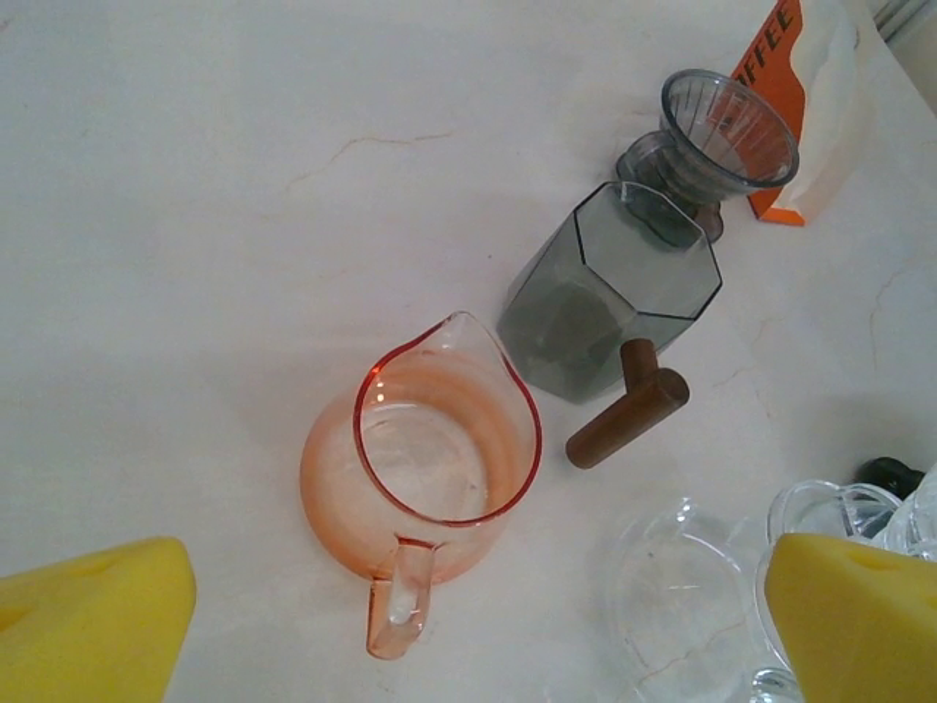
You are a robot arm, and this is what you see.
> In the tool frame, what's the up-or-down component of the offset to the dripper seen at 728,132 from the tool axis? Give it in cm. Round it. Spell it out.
three centimetres up
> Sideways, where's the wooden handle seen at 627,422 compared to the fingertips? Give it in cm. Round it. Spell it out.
seven centimetres to the right
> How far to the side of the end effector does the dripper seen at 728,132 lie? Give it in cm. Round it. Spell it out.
nineteen centimetres to the right
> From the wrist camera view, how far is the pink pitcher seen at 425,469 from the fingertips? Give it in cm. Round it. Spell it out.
twenty-one centimetres
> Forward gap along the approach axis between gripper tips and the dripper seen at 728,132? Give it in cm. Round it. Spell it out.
thirty-eight centimetres
